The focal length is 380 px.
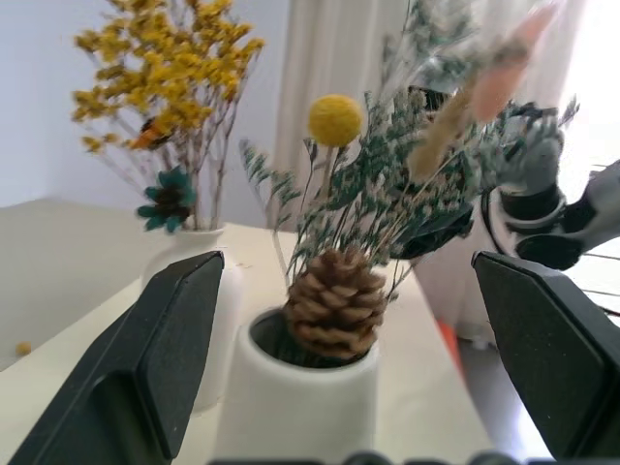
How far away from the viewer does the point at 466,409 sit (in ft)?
1.071

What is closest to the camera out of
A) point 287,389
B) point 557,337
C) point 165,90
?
point 557,337

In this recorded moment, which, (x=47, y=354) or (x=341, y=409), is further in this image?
(x=47, y=354)

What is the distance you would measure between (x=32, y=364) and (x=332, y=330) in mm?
316

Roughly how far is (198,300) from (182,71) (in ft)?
0.607

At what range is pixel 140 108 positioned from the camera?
0.234 metres

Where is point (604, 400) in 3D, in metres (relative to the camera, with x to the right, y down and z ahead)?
(0.047, 0.026, 0.060)

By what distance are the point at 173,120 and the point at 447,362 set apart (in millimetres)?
343

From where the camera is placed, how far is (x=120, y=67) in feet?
0.771

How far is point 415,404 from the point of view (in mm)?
329

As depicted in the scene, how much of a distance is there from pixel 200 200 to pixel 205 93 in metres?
0.075

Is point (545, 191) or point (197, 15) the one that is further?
point (545, 191)

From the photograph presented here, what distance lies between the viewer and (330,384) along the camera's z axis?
0.155 meters

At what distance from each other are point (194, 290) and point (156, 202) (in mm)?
203

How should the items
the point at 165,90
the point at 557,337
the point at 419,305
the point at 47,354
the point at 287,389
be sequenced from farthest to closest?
the point at 419,305 → the point at 47,354 → the point at 165,90 → the point at 287,389 → the point at 557,337

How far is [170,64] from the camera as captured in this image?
222mm

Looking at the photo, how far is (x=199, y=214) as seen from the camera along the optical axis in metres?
0.279

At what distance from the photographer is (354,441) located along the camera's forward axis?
166mm

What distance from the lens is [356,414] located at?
0.537 feet

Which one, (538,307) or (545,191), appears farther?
(545,191)

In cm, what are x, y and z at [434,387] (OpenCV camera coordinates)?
(11.5, 14.2, 35.4)

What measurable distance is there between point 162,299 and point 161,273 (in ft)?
0.036

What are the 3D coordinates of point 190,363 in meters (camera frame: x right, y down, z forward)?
(-0.024, 0.026, 0.077)
